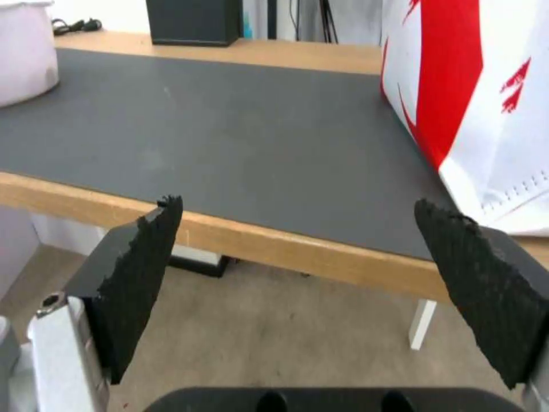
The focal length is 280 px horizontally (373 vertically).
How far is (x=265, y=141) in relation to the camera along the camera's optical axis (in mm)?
350

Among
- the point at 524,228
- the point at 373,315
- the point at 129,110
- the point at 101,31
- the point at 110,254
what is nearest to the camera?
the point at 110,254

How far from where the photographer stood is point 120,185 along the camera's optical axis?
28.1 cm

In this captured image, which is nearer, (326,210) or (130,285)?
(130,285)

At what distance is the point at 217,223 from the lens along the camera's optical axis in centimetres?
25.6

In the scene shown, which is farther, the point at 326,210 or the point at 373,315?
the point at 373,315

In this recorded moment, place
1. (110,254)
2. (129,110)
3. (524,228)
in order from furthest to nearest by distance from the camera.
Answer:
(129,110) > (524,228) > (110,254)

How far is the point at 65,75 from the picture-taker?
504 millimetres

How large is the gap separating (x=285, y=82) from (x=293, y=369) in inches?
31.21

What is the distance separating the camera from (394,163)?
320 millimetres

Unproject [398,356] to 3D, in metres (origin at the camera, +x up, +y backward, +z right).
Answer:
(-0.417, -1.060, 0.464)

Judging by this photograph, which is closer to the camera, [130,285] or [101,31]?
[130,285]

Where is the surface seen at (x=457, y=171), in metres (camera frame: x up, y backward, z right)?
(0.025, -0.240, 0.157)

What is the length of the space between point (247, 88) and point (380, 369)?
0.914 meters

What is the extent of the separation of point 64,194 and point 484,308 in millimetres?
349

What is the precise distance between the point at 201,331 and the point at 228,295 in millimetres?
167

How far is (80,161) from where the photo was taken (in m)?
0.304

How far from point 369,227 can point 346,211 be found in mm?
24

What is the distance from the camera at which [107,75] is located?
508 millimetres

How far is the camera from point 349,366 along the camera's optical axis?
1.027 m

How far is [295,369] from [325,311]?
24.5cm

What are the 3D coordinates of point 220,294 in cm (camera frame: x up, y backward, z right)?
(-28.2, -124.5, -24.5)

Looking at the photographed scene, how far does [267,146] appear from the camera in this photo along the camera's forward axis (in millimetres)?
341
